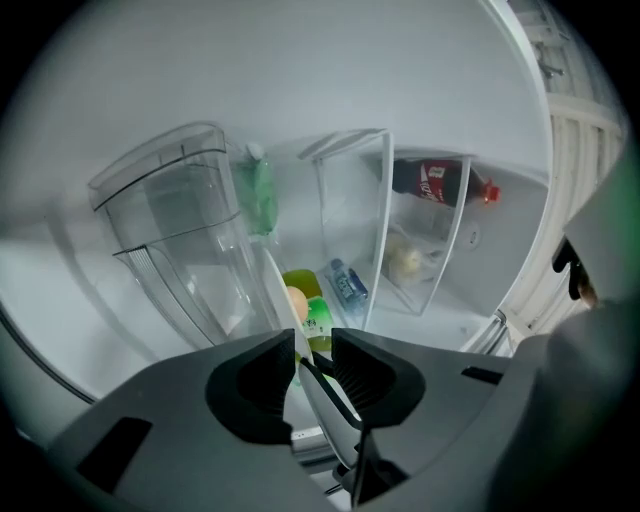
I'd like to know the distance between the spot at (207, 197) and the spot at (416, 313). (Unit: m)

0.509

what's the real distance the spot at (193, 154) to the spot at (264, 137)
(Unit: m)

0.094

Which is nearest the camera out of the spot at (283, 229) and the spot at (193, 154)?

spot at (193, 154)

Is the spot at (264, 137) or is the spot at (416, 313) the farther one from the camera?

spot at (416, 313)

